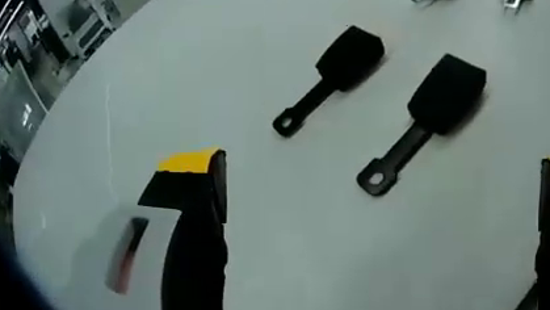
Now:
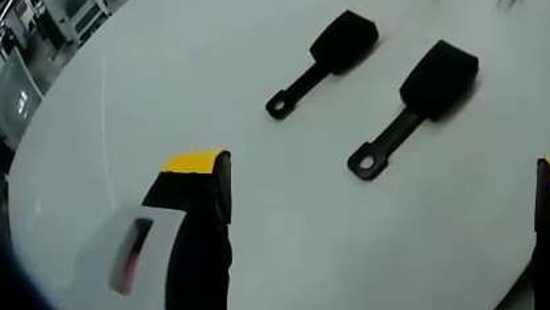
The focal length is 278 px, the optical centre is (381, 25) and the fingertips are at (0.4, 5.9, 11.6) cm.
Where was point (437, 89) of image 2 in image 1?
[444, 103]
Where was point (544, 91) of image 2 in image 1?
out of view
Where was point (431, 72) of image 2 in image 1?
[438, 87]
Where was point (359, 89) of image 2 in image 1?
[365, 106]
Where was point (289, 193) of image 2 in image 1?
[297, 211]
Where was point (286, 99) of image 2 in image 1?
[294, 116]
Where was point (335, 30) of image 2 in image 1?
[340, 46]
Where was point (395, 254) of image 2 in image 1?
[406, 270]
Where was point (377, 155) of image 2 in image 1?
[386, 171]
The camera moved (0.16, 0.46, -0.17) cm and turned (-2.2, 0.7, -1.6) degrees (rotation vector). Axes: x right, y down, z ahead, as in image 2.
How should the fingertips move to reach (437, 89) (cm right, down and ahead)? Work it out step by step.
In image 1: (444, 103)
Lens distortion: small
With the camera's turn undone = (444, 103) rotated by (2.2, -0.7, 1.6) degrees = (438, 93)
Disparity in y = 93 - 89 = 4 px, too small to triangulate
Depth ≈ 24.8 cm
Right of the camera ≈ 5.1 cm
Down from the camera ≈ 5.9 cm
From the fingertips = (right, down, depth) - fingertips = (5.1, 5.9, 24.8) - (0.4, 5.9, 11.6) = (4.7, 0.0, 13.2) cm
Between the fingers? no
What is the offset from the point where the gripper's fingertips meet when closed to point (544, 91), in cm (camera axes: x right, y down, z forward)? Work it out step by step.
In image 1: out of view, so can't triangulate
Depth ≈ 25.1 cm
Right of the camera ≈ 17.1 cm
Down from the camera ≈ 7.0 cm
From the fingertips = (right, down, depth) - fingertips = (17.1, 7.0, 25.1) - (0.4, 5.9, 11.6) = (16.7, 1.1, 13.5) cm
Between the fingers? no
